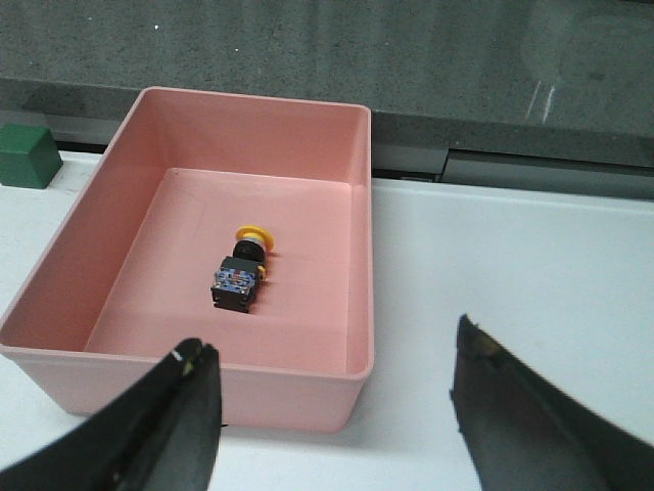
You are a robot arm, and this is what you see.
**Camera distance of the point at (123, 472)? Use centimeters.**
6.8 centimeters

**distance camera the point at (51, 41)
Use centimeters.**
59.8 centimeters

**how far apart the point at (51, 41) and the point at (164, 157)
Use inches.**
7.8 inches

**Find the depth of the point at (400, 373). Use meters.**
0.431 meters

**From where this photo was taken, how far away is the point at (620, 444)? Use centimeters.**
6.9 centimeters

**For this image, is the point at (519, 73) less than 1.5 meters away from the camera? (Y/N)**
Y

